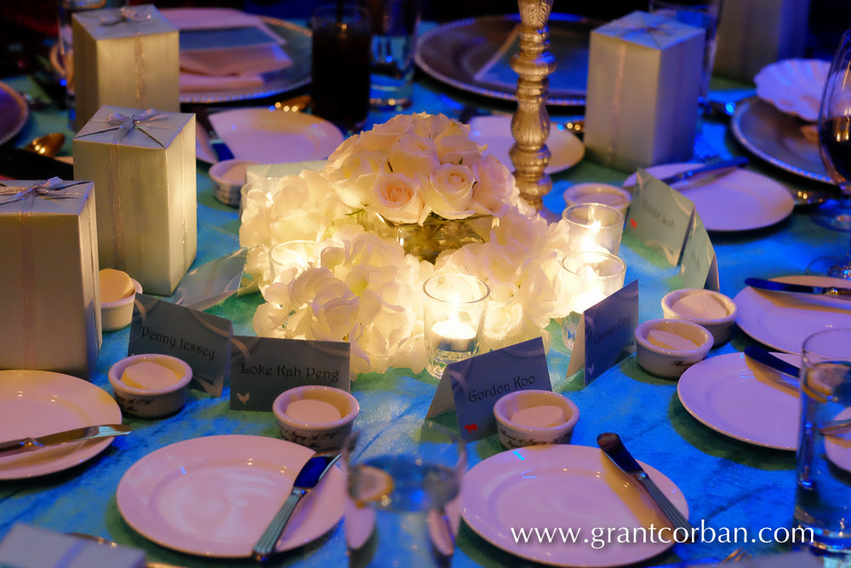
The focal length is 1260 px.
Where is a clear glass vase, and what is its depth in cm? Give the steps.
Position in the image: (428, 233)
Edges: (358, 221), (489, 235)
Apparent size = sqrt((489 - 358)^2 + (235 - 221)^2) = 132 px
Physical size: about 11.1 cm
Depth = focal length * physical size / apparent size = 1260 * 11.1 / 132 = 106.0 cm
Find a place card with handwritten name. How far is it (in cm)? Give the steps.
Position in the image: (488, 385)
Edges: (426, 417), (544, 351)
Apparent size = sqrt((544 - 426)^2 + (417 - 351)^2) = 135 px
Physical size: about 10.2 cm
Depth = focal length * physical size / apparent size = 1260 * 10.2 / 135 = 95.2 cm
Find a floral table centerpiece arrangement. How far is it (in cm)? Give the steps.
Position in the image: (380, 264)
Edges: (242, 243), (567, 238)
Apparent size = sqrt((567 - 242)^2 + (243 - 238)^2) = 325 px
Physical size: about 26.3 cm
Depth = focal length * physical size / apparent size = 1260 * 26.3 / 325 = 102.0 cm
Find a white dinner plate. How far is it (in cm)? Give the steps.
Position in the image: (225, 495)
Edges: (116, 496), (344, 493)
Apparent size = sqrt((344 - 116)^2 + (496 - 493)^2) = 228 px
Physical size: about 15.4 cm
Depth = focal length * physical size / apparent size = 1260 * 15.4 / 228 = 85.1 cm
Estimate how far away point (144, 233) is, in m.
1.11
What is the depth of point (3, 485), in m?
0.87
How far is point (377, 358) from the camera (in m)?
1.01
